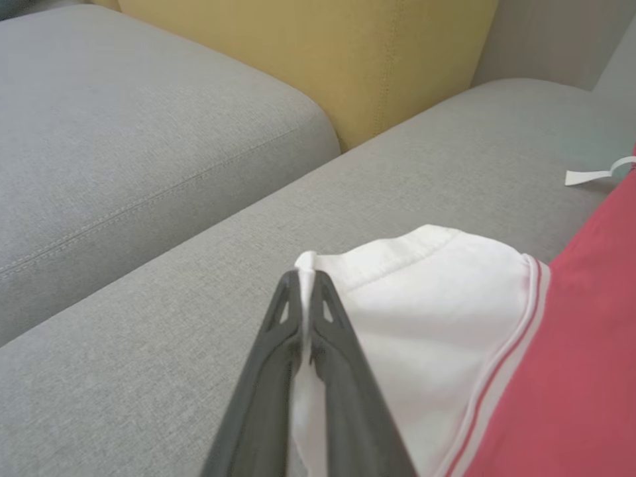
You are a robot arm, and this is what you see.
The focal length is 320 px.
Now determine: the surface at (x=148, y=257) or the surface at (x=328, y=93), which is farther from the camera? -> the surface at (x=328, y=93)
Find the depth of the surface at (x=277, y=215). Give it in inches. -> 11.7 in
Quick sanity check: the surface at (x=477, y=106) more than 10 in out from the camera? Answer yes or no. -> yes
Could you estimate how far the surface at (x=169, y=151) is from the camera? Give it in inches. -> 15.7 in
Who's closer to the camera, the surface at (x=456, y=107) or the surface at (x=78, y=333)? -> the surface at (x=78, y=333)
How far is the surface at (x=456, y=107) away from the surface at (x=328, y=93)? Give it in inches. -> 8.4 in
